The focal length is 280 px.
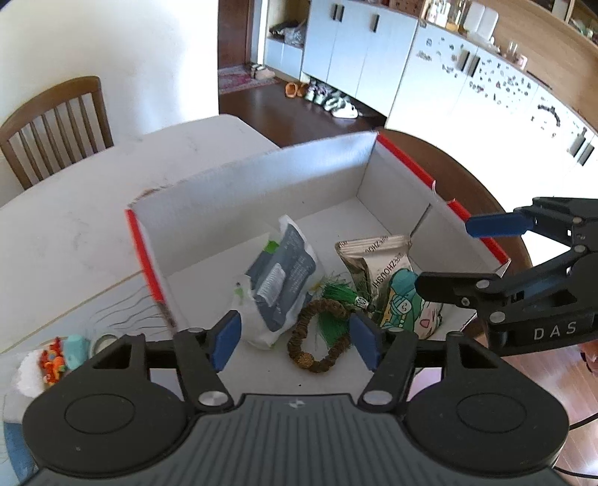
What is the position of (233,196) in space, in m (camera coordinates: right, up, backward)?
(-0.060, 0.050, -0.255)

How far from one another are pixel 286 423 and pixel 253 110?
2.273 m

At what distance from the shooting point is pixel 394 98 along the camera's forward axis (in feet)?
5.385

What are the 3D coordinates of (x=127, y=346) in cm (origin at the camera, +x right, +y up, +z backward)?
(-6.0, -3.5, -8.1)

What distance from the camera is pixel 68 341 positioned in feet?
0.644

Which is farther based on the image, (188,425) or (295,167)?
(295,167)

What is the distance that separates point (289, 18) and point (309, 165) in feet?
9.765

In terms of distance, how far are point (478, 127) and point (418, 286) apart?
1666mm

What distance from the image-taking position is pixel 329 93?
209.0 cm

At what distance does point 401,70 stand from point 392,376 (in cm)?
196.4

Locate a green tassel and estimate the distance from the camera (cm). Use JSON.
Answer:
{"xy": [336, 295], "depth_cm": 25.6}

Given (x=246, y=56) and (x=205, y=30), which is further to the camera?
(x=246, y=56)

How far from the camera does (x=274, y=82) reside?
2.387 metres

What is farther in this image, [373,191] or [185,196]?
[373,191]

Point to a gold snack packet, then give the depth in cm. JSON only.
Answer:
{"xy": [381, 269], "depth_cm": 26.2}

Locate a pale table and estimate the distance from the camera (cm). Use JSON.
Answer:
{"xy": [75, 224], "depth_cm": 29.7}

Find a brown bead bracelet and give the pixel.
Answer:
(318,365)

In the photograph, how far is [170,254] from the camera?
256 millimetres

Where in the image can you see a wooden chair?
(56, 120)

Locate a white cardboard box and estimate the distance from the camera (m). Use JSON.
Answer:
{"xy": [254, 176], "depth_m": 0.253}

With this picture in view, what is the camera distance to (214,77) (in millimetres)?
1044

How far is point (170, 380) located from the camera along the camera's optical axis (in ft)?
0.712

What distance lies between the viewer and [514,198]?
1290 mm
